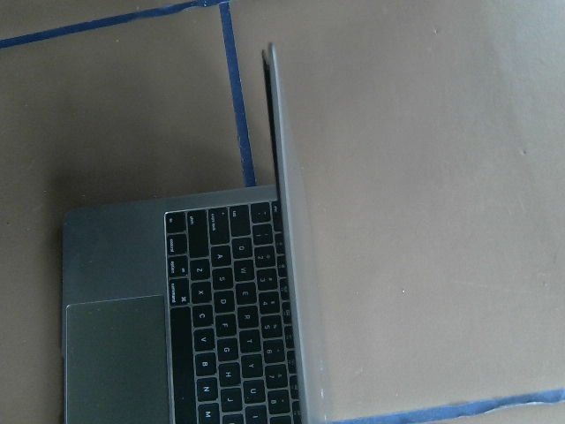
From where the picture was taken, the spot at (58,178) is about 385 mm away.
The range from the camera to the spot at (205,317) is 339 mm.
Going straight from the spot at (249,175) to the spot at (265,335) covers 140 mm.
